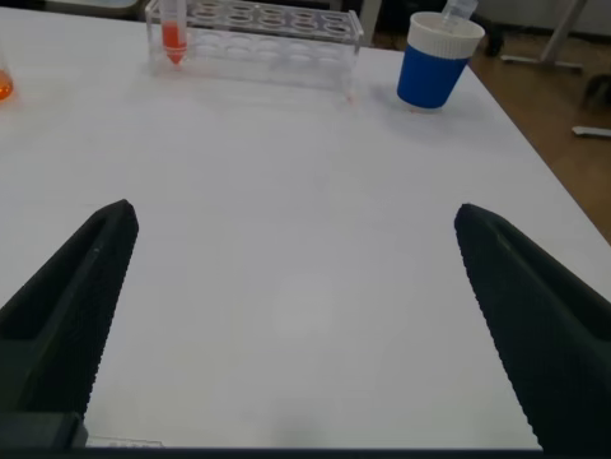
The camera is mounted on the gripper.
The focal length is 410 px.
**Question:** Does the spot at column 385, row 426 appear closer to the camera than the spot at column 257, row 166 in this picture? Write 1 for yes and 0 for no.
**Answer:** 1

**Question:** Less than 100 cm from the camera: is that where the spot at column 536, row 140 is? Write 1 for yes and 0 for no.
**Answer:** 0

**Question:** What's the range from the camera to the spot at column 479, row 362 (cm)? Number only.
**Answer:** 26.5

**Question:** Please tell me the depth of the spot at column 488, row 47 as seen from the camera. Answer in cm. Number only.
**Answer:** 284.8

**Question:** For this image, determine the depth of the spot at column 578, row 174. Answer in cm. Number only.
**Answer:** 191.5

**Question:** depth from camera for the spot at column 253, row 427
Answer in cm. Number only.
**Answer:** 21.1

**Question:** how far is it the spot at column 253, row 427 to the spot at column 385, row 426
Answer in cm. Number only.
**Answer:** 7.1

